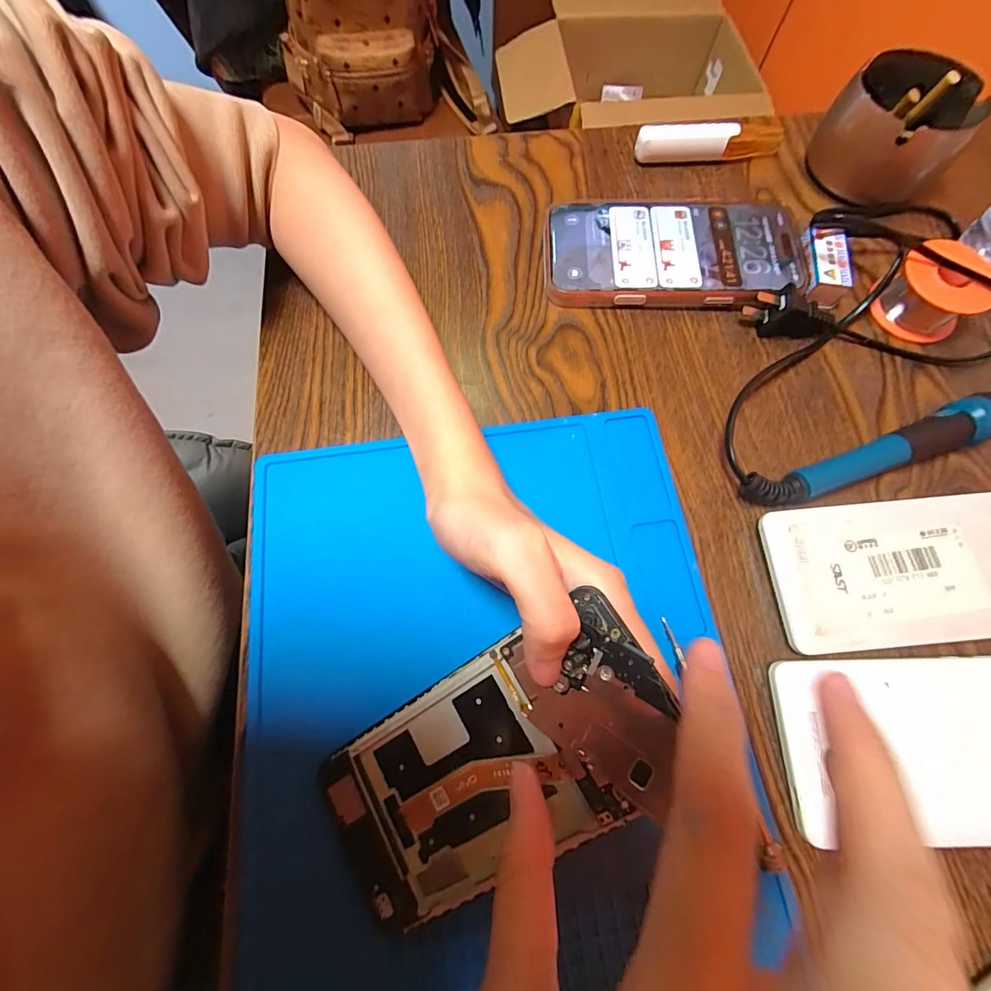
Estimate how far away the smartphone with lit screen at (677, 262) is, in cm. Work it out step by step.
Opposite edges: (547, 256), (802, 256)
Actual size parallel to the image plane ~ 17.0 cm
Apparent size = 802 - 547 = 255 px
Focal length ~ 430 px
Distance = focal length * actual size / apparent size = 430 * 17.0 / 255 = 28.7 cm
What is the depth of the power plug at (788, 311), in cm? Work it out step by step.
Opposite edges: (742, 319), (834, 319)
Actual size parallel to the image plane ~ 5.7 cm
Apparent size = 834 - 742 = 92 px
Distance = focal length * actual size / apparent size = 430 * 5.7 / 92 = 26.6 cm
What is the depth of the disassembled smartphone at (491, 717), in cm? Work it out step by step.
Opposite edges: (358, 885), (664, 680)
Actual size parallel to the image plane ~ 13.8 cm
Apparent size = sqrt((664 - 358)**2 + (885 - 680)**2) = 368 px
Distance = focal length * actual size / apparent size = 430 * 13.8 / 368 = 16.1 cm
